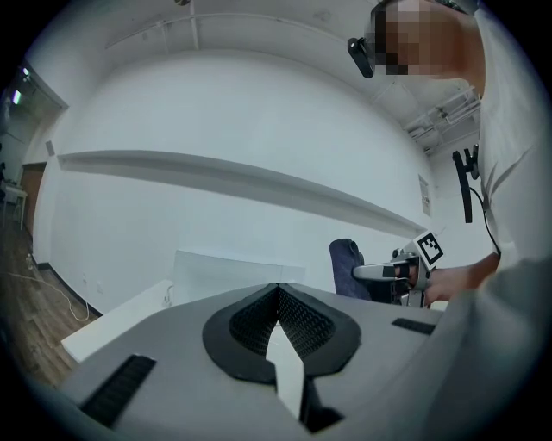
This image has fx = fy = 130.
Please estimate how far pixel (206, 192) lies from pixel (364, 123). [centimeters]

Somewhere around 164.3 cm.

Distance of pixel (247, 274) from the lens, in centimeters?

The camera is 41.3 cm from pixel (247, 274).

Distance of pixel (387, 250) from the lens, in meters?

1.128 m or so.

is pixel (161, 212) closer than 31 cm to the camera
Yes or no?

No.

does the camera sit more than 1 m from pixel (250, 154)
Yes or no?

No.

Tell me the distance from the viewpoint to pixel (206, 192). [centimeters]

Approximately 79.6 cm.

